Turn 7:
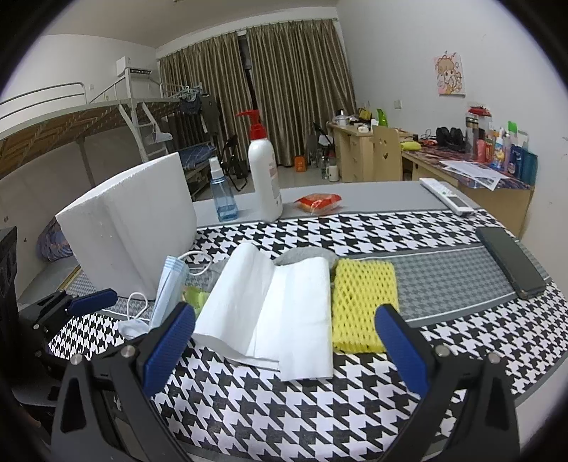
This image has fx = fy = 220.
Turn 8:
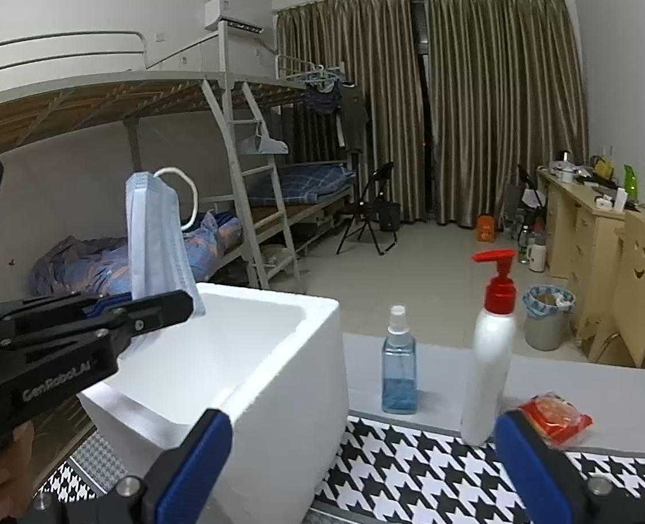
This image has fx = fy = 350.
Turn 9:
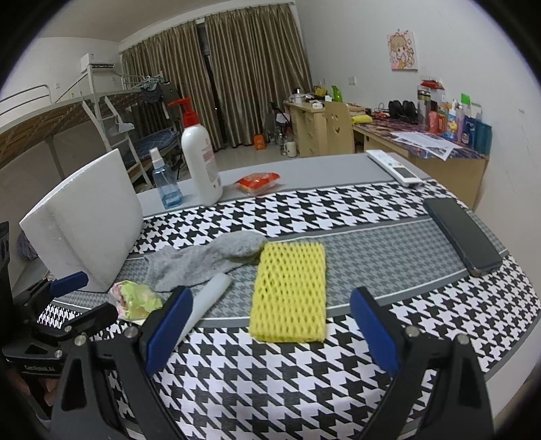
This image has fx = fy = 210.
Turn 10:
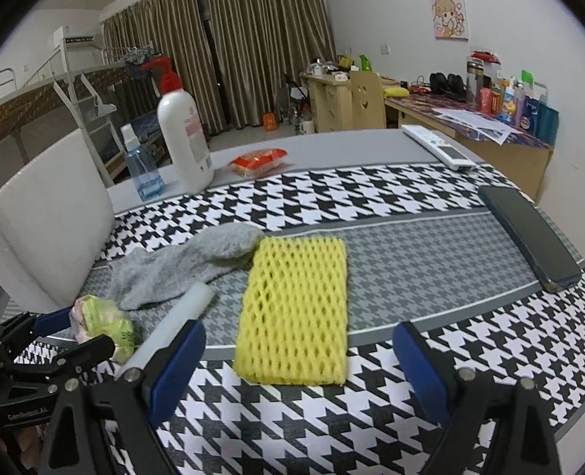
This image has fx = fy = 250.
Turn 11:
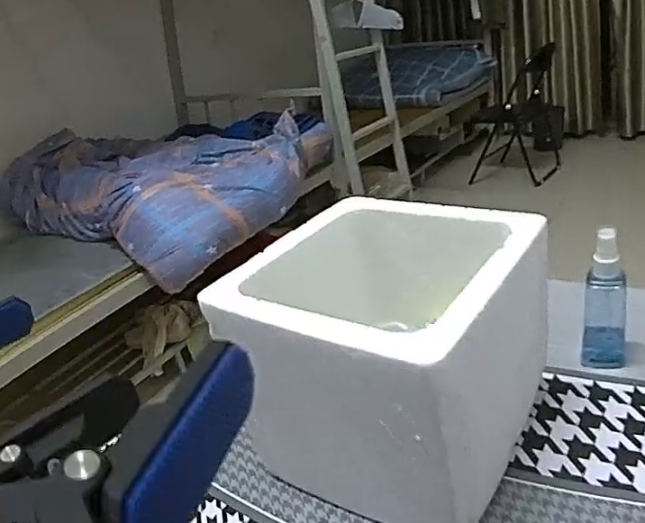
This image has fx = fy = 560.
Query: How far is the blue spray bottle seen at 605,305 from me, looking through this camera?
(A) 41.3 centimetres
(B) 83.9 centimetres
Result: (A) 41.3 centimetres
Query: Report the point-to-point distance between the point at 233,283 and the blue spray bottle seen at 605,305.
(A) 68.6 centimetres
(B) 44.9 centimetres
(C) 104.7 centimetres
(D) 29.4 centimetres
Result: (D) 29.4 centimetres
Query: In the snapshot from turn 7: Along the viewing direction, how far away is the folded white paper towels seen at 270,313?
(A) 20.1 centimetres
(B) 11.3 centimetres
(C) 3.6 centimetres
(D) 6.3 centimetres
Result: (A) 20.1 centimetres
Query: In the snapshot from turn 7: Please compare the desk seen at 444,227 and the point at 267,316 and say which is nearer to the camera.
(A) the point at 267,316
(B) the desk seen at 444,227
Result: (A) the point at 267,316
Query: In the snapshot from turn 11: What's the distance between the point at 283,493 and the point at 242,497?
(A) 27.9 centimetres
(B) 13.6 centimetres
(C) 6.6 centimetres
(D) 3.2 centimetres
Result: (D) 3.2 centimetres
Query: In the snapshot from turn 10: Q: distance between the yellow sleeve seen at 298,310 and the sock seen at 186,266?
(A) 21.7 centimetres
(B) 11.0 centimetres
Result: (B) 11.0 centimetres
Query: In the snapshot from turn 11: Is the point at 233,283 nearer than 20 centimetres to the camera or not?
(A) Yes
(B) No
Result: (B) No
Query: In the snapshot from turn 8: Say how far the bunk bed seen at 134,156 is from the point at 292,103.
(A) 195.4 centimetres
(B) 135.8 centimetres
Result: (A) 195.4 centimetres
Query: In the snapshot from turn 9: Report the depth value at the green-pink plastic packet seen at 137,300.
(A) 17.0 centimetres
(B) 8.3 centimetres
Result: (A) 17.0 centimetres
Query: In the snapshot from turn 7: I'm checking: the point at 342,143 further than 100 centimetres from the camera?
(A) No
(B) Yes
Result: (B) Yes
